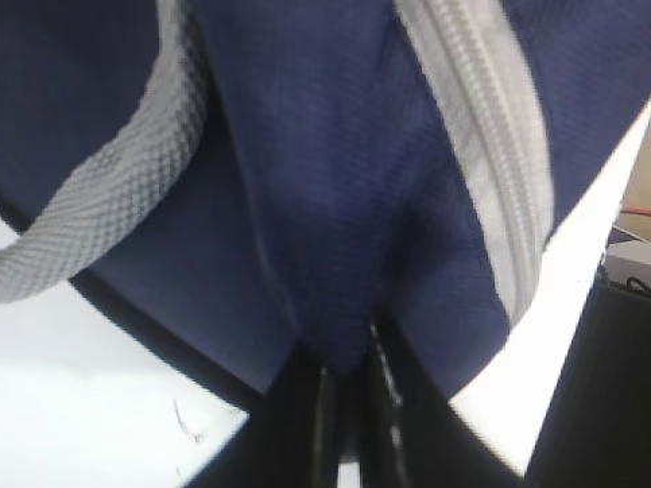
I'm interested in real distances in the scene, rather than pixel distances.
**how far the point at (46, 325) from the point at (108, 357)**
0.030 meters

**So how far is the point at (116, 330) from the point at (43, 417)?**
0.045 meters

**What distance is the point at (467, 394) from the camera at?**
0.312 meters

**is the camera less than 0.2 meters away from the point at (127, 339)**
no

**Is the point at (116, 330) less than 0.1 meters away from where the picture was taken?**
no

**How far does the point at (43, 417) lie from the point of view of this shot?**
0.291 meters

